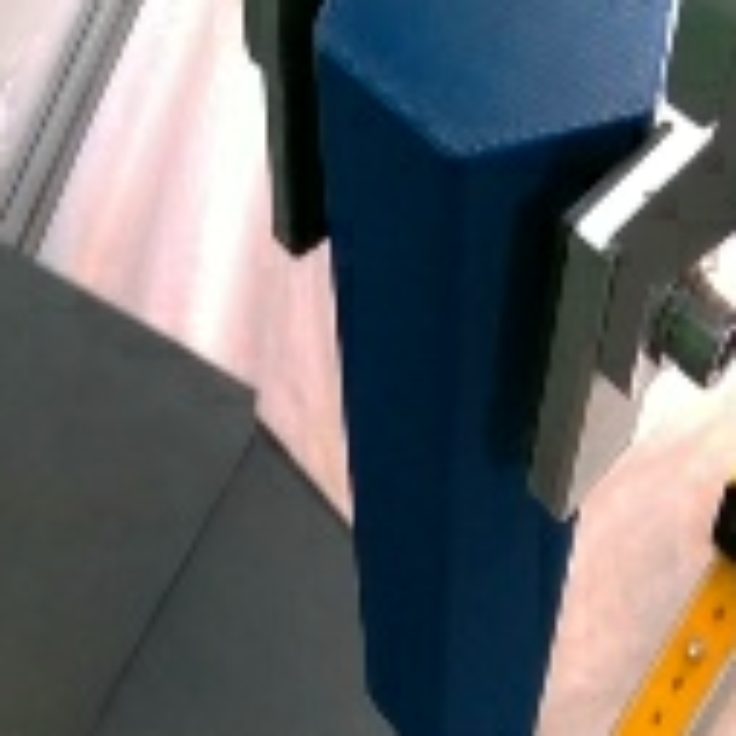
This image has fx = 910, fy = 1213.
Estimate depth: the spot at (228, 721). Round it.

Maybe 50 cm.

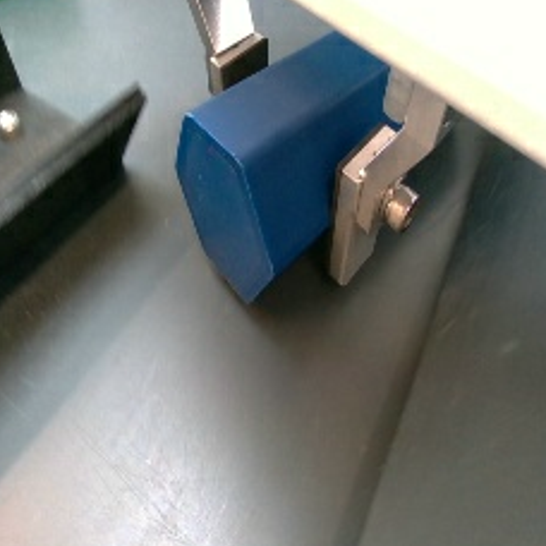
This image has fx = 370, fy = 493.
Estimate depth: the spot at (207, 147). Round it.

Maybe 11 cm.

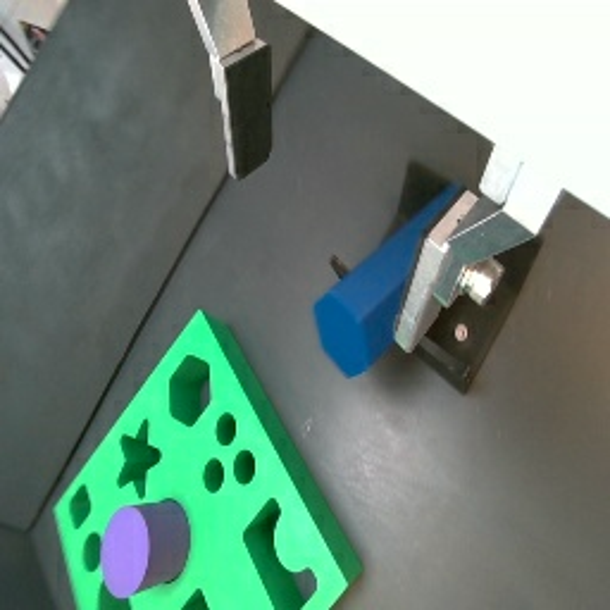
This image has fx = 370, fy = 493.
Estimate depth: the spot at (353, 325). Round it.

Maybe 23 cm.

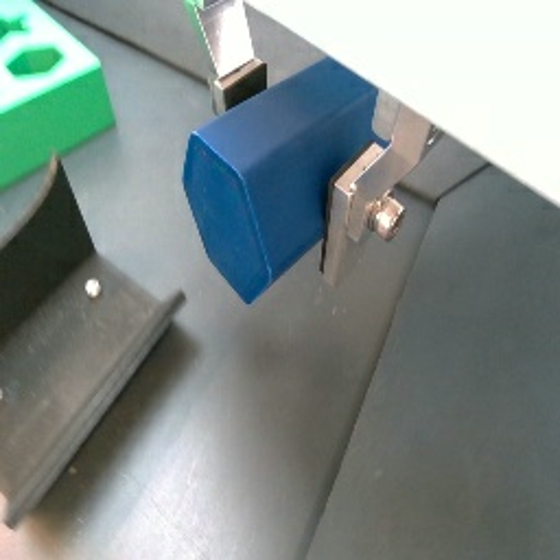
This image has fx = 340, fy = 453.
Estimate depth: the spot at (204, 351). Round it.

Maybe 24 cm.

